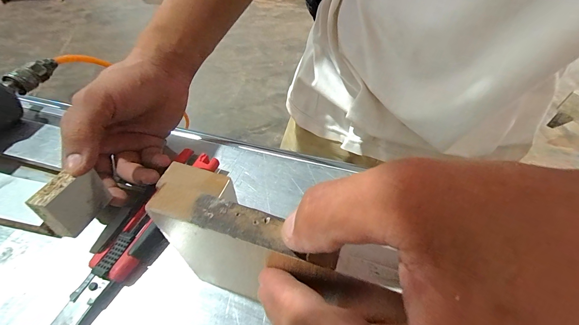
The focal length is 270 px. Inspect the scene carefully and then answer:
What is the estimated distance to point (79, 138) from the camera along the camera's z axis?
18.8 centimetres

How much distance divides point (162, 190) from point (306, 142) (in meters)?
0.34

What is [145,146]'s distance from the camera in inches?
10.48

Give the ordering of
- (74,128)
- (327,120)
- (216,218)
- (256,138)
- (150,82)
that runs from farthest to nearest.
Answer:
(256,138) → (327,120) → (150,82) → (74,128) → (216,218)

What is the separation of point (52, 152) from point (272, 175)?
0.761ft

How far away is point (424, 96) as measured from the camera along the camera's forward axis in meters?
0.27

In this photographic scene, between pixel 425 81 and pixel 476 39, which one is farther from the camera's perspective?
pixel 425 81

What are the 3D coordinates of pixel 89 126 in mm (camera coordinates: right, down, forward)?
(-142, -25, 193)

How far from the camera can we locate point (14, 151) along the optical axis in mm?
282

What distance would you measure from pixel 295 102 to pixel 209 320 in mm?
327

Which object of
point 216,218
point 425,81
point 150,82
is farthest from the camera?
point 425,81

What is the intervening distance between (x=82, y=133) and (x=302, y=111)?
0.30 m

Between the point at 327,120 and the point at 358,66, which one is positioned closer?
the point at 358,66

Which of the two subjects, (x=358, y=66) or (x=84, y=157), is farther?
(x=358, y=66)

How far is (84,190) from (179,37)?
0.508 feet

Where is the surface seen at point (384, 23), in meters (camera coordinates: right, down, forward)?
(0.089, -0.130, 0.254)

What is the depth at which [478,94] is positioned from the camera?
219 mm

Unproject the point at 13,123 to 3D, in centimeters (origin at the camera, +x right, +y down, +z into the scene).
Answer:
(-30.9, -4.4, 30.5)

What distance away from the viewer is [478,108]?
0.23 m

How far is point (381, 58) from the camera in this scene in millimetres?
292

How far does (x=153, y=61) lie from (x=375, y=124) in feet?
0.86

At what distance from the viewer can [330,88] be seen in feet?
1.22

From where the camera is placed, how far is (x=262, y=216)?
11.9cm
